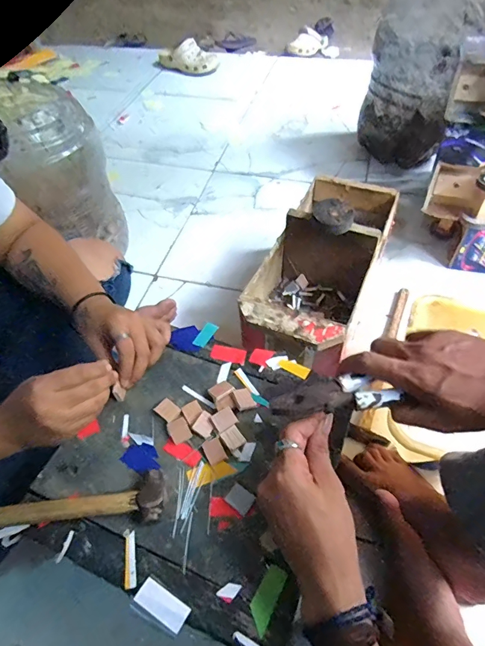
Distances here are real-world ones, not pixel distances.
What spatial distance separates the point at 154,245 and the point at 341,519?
0.741 m

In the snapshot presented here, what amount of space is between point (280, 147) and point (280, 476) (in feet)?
3.329

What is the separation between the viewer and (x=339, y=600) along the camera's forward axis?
30.4cm

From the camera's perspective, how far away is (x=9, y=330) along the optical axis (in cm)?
64.1

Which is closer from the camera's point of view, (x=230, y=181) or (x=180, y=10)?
(x=230, y=181)

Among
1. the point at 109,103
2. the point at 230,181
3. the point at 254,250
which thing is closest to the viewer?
the point at 254,250

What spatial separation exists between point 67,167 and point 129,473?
49.5 centimetres

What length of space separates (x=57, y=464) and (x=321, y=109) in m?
1.230

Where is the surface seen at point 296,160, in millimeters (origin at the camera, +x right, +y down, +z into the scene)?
(145, -435, 1109)

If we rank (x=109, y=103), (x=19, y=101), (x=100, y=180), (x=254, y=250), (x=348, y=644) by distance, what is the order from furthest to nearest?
(x=109, y=103), (x=254, y=250), (x=100, y=180), (x=19, y=101), (x=348, y=644)

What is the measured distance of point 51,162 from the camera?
641mm

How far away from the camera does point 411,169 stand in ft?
3.395

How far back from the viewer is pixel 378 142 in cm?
104.1

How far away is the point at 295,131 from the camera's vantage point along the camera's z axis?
1.191 meters

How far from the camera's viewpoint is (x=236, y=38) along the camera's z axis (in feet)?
5.871

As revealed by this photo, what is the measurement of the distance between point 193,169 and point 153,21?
1.736m

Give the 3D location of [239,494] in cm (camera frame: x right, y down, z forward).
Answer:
(-0.3, 16.6, 40.0)

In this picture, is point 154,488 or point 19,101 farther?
point 19,101

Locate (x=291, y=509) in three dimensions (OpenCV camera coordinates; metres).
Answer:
(0.039, 0.148, 0.331)

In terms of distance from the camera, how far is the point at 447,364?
13.29 inches

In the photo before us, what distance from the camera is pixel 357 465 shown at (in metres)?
0.587

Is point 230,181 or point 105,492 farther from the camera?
point 230,181

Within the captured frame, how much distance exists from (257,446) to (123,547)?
15.7 cm
